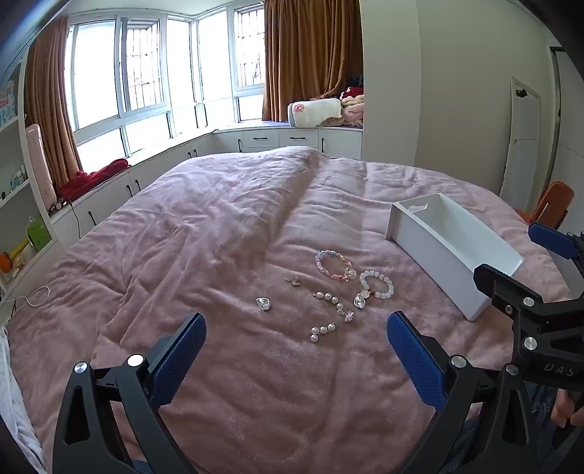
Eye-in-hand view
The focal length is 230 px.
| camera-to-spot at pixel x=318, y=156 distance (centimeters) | 92 |
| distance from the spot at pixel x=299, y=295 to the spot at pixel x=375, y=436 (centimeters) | 26 |
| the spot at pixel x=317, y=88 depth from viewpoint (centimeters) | 180 |
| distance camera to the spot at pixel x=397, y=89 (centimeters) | 103 |
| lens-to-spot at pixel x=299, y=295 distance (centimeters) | 37 |
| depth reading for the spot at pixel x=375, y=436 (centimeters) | 20 |
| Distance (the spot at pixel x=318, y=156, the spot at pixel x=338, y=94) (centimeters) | 133 |
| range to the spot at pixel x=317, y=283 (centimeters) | 39 |
